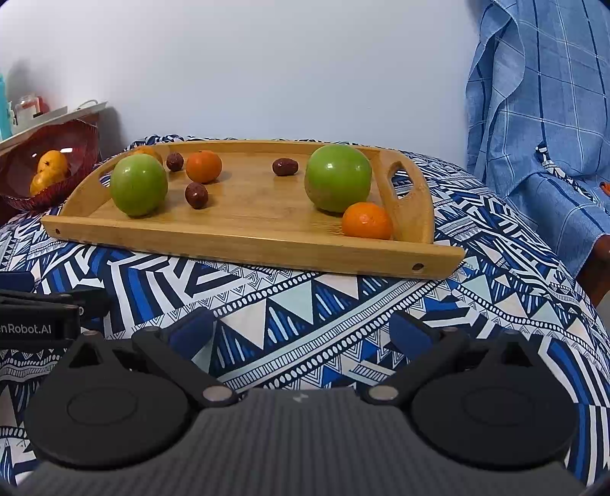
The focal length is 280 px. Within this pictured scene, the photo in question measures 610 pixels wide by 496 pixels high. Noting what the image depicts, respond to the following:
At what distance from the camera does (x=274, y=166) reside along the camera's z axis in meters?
0.311

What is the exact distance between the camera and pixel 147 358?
6.9 centimetres

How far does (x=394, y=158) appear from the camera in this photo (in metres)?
0.317

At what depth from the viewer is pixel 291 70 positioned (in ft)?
1.808

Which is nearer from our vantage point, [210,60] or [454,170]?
[454,170]

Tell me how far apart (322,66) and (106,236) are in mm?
556

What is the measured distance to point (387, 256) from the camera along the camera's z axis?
0.573 ft

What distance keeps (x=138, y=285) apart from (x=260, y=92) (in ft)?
1.822

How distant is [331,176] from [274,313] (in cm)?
11.3

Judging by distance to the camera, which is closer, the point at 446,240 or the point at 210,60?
the point at 446,240

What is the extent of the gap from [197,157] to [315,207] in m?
0.142

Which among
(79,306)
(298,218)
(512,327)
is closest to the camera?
(79,306)

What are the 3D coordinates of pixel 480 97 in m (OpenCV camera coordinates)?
(0.411, -0.335, 0.497)

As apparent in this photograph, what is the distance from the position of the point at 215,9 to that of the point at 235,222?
0.593m

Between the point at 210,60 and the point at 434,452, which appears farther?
the point at 210,60

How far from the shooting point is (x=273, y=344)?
5.80 inches

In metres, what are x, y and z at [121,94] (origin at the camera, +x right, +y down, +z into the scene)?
(-0.499, -0.410, 0.587)

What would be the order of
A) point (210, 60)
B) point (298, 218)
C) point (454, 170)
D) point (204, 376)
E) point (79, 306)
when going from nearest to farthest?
point (204, 376) → point (79, 306) → point (298, 218) → point (454, 170) → point (210, 60)

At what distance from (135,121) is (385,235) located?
29.90 inches

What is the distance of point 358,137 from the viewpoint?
0.623m

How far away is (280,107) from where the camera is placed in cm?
60.1

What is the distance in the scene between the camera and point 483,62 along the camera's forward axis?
0.426m

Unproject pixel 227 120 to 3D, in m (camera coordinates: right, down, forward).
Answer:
(-0.181, -0.296, 0.627)
